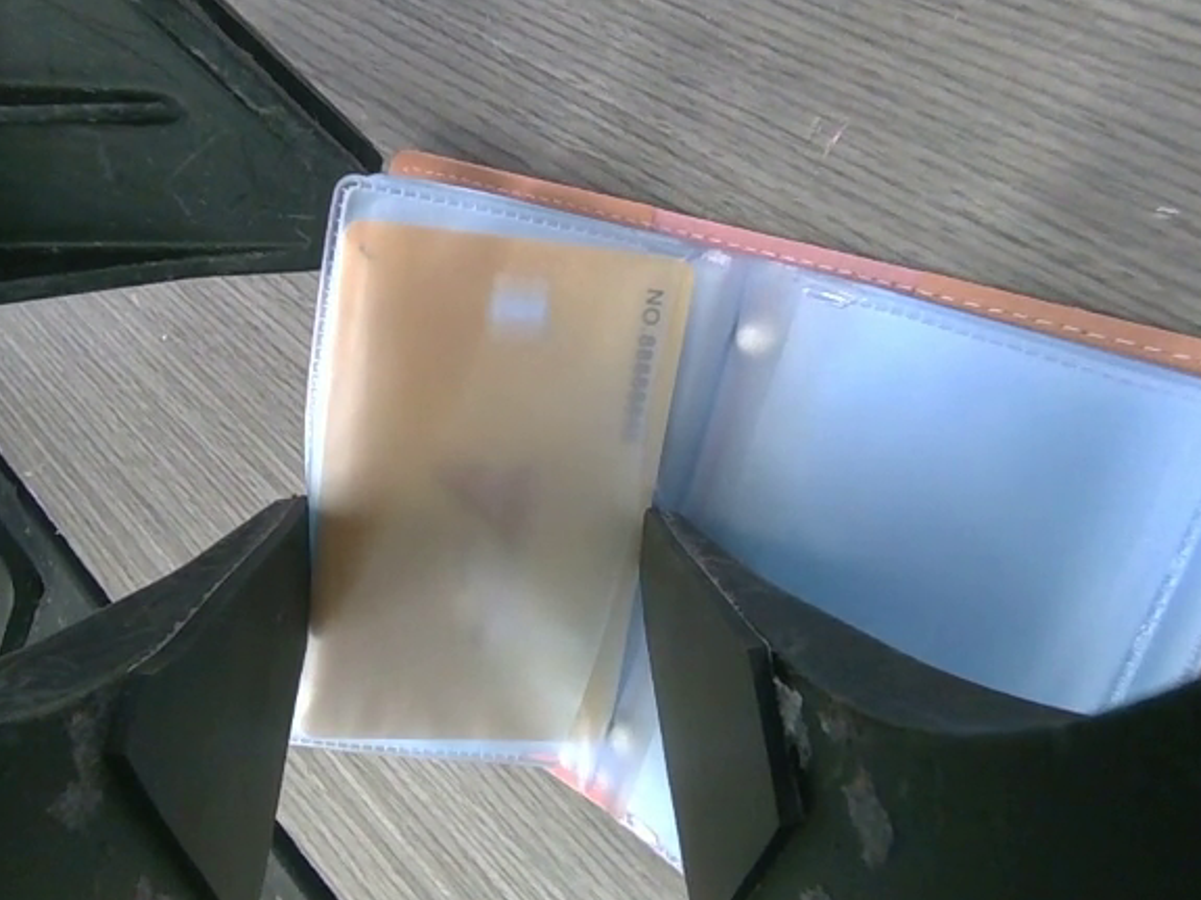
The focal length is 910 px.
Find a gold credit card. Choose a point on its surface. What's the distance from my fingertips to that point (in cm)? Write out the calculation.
Where the fingertips would meet: pixel (470, 527), depth ≈ 14.9 cm
Gold credit card: pixel (506, 339), depth ≈ 13.3 cm
Forward = object depth - fingertip depth = 13.3 - 14.9 = -1.6 cm
Right of the fingertips ≈ 0.6 cm
Down from the fingertips ≈ -2.9 cm
Total distance = √(forward² + right² + down²) = √((-1.6)² + 0.6² + (-2.9)²) = 3.4 cm
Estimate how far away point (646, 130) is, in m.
0.15
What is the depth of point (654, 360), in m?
0.14
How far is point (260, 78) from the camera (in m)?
0.12
